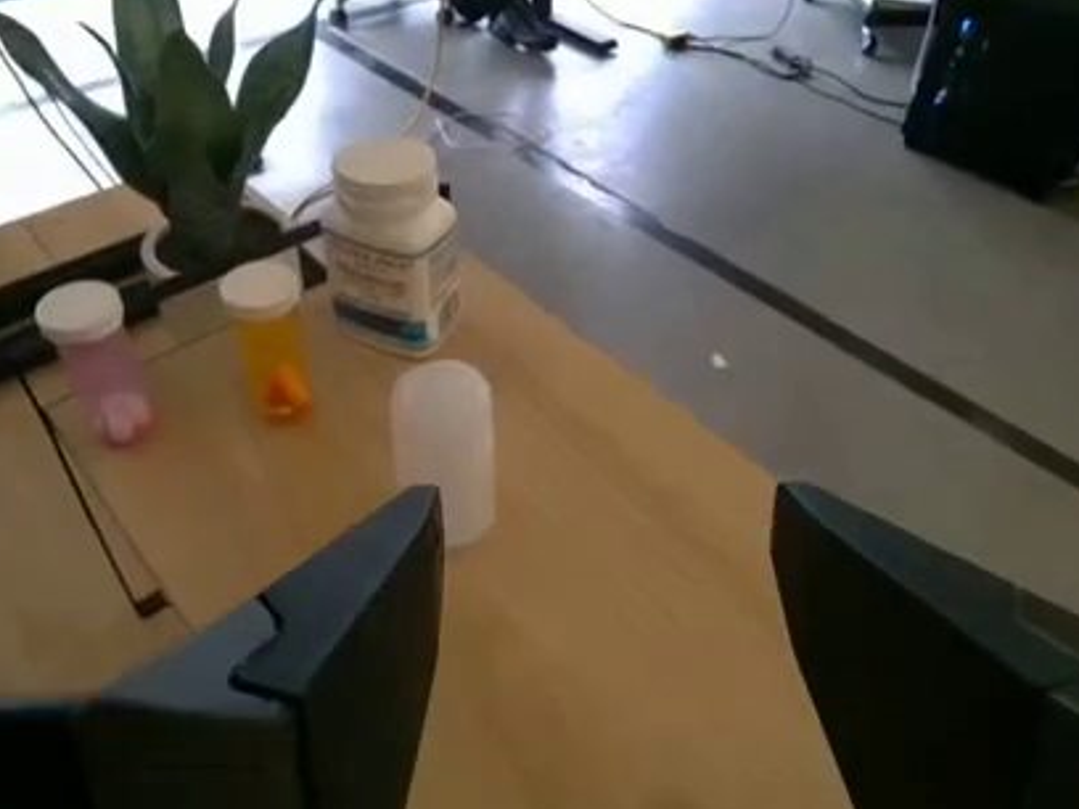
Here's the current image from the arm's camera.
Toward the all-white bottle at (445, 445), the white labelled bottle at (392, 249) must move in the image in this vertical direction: down.
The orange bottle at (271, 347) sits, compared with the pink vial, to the right in the photo.
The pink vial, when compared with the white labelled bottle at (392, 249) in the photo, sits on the left.
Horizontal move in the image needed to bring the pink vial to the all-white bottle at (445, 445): right.
